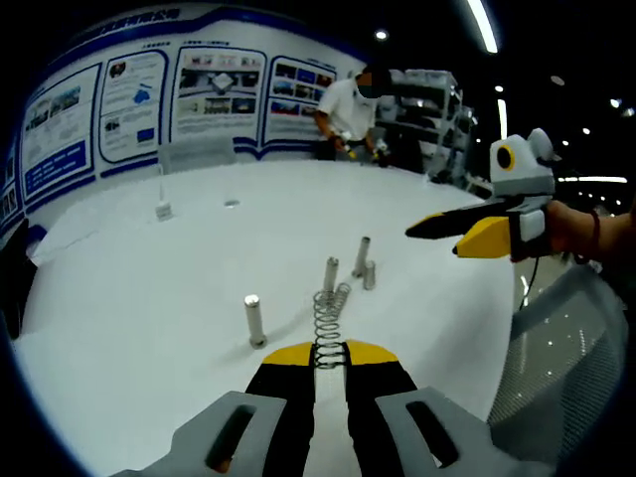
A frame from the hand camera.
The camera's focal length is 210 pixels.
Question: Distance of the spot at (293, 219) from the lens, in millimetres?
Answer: It's about 435 millimetres away.

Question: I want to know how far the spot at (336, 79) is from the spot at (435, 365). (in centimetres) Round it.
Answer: Around 308 centimetres.

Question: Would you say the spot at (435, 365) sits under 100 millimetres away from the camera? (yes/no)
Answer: No

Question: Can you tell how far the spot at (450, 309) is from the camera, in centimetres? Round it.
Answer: Depth: 24 centimetres.

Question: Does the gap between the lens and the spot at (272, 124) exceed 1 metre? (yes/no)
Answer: Yes

